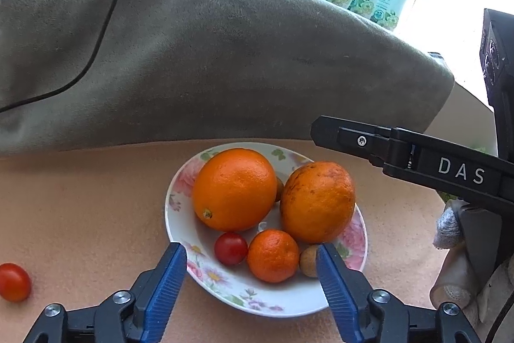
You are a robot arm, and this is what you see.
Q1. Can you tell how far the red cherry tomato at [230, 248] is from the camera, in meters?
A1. 0.181 meters

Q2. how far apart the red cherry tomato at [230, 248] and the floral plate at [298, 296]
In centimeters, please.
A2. 6.2 centimeters

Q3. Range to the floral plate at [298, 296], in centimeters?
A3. 16.7 centimeters

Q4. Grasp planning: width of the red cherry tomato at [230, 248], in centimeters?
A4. 2.5 centimeters

